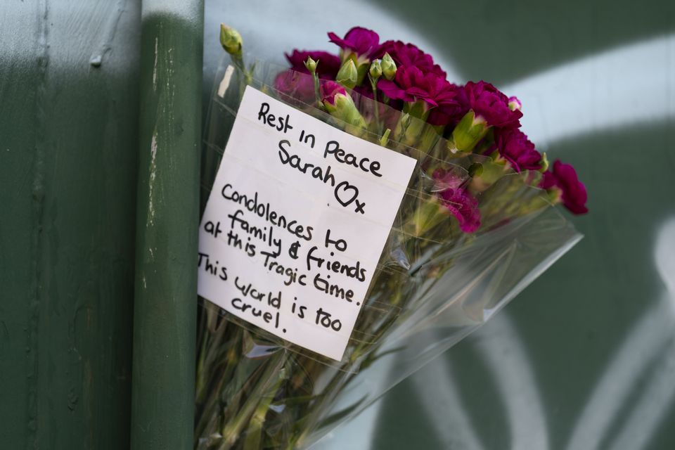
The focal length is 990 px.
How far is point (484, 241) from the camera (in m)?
0.631
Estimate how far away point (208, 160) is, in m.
0.614
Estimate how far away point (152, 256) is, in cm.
57.3
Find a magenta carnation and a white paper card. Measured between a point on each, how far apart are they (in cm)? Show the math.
Magenta carnation: at (419, 87), depth ≈ 56.3 cm
White paper card: at (297, 223), depth ≈ 57.9 cm
Offset across the image ≈ 10.5 cm
Depth offset = 57.9 − 56.3 = 1.6 cm
Straight-line distance = √(offset across the image² + depth offset²) = √(10.5² + 1.6²) = 10.6 cm
